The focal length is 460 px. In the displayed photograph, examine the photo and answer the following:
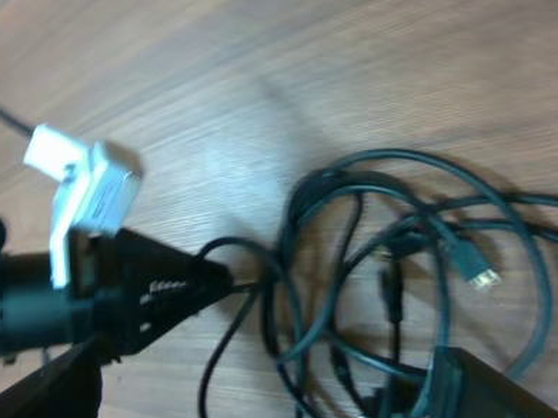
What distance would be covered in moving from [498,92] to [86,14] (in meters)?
0.431

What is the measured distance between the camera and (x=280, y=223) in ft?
1.054

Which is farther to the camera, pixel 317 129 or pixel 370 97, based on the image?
pixel 317 129

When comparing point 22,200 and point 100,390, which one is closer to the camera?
point 100,390

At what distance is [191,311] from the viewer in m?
0.294

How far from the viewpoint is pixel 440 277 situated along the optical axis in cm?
25.0

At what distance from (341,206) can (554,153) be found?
119 mm

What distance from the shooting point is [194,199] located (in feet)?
1.223

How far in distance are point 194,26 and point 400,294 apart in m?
0.274

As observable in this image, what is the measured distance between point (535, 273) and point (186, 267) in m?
0.190

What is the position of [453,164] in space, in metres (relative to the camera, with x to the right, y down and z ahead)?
(0.095, -0.024, 0.252)

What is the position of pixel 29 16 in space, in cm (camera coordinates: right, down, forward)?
(-31.4, -24.2, 56.7)

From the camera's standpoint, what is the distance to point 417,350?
26.1cm

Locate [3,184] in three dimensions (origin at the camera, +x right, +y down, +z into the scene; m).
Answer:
(-0.351, -0.031, 0.580)

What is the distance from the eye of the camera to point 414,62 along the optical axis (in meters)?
0.272

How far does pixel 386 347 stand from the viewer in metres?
0.272

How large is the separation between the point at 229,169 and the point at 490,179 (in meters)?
0.185

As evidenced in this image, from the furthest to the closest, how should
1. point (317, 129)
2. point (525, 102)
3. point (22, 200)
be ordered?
point (22, 200), point (317, 129), point (525, 102)

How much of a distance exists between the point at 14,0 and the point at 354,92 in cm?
53.6

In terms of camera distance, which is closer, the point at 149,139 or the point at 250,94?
the point at 250,94

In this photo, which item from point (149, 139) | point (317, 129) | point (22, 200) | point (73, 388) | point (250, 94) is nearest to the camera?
point (73, 388)

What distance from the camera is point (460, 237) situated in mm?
246

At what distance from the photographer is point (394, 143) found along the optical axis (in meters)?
0.276
